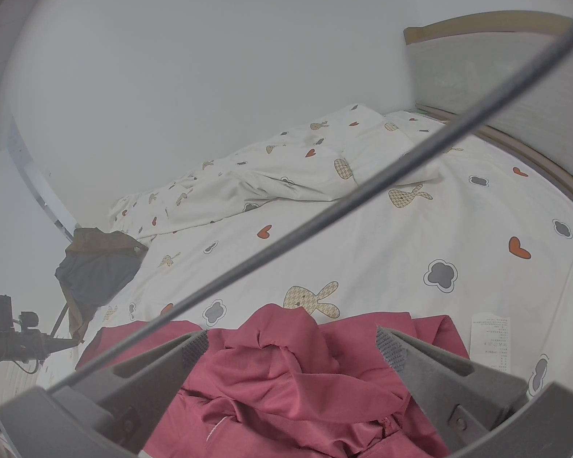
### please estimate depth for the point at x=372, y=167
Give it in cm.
34.9

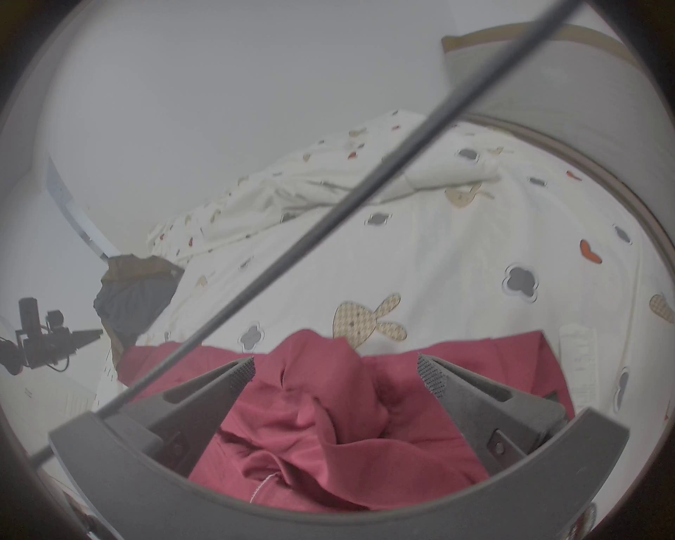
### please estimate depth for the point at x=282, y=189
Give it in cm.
40.5

